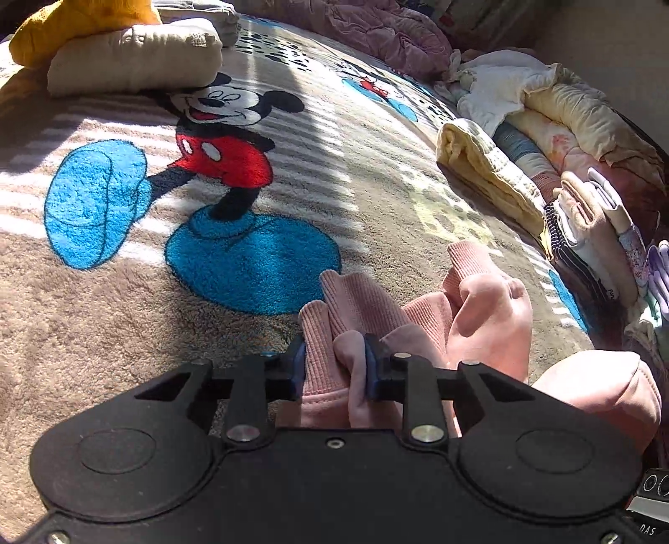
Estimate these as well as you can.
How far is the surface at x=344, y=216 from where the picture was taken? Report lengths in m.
Around 0.252 m.

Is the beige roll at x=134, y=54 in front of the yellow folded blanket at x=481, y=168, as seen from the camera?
Yep

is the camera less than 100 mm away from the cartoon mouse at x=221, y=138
Nope

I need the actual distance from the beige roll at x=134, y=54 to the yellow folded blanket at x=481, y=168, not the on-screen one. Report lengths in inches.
About 19.9 in.

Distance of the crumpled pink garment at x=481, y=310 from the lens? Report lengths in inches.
That's 7.2 in.

